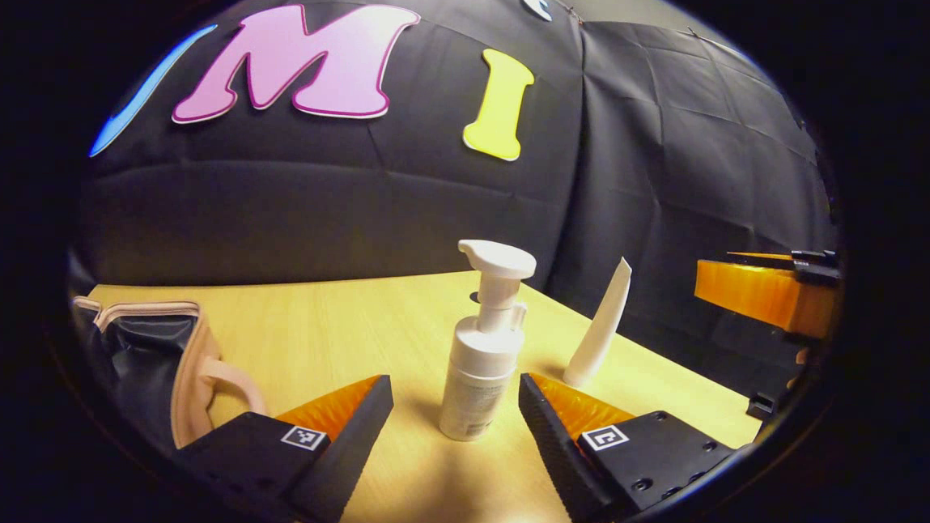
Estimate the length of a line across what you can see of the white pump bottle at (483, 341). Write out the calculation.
Real span: about 4.1 cm
Edge pixels: (452, 338), (522, 346)
Apparent span = sqrt((522 - 452)^2 + (346 - 338)^2) = 70 px
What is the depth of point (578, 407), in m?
0.10
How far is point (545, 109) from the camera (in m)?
0.52
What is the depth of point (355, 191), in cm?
38.8
